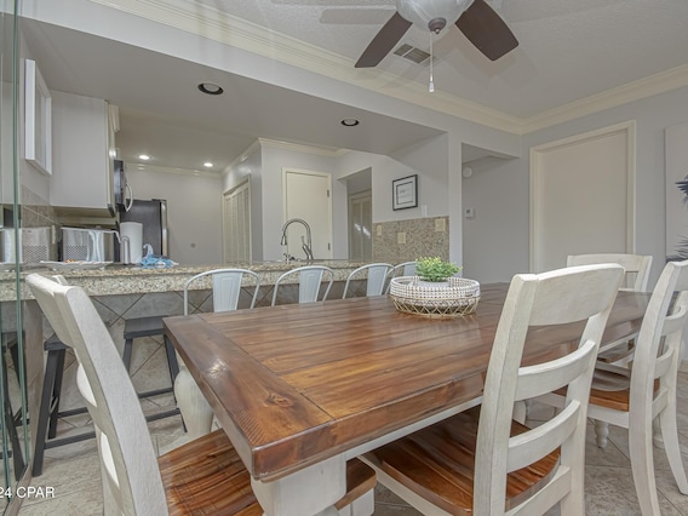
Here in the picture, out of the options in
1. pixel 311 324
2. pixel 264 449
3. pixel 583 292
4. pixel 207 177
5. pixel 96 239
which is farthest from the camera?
pixel 207 177

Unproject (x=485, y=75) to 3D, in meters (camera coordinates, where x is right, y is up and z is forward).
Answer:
(1.17, 1.51, 2.68)

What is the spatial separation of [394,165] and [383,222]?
0.68 metres

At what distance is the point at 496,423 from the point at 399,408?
217 mm

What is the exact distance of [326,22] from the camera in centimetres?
209

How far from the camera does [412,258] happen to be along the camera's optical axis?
3.60m

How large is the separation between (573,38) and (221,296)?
2833mm

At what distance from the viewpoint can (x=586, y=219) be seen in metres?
3.27

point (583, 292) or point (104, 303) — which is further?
point (104, 303)

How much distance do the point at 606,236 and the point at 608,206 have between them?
0.96 ft

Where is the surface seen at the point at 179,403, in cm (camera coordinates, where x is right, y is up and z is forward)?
(-50, -45, 103)

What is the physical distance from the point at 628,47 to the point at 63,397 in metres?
4.35

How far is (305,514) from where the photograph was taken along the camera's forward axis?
52cm

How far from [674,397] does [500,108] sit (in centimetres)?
297

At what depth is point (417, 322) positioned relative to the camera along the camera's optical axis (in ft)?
3.59

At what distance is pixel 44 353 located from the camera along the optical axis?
75.8 inches

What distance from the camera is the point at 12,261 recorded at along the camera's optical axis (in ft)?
4.62

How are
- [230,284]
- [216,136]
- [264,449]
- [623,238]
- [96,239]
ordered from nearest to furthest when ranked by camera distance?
[264,449], [230,284], [96,239], [623,238], [216,136]

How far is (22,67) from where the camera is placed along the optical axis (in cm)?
167

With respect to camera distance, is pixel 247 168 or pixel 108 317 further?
pixel 247 168

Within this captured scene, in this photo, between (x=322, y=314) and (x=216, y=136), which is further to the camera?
(x=216, y=136)

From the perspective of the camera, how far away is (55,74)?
83.6 inches

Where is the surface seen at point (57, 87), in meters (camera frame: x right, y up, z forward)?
(-1.93, 1.15, 2.29)
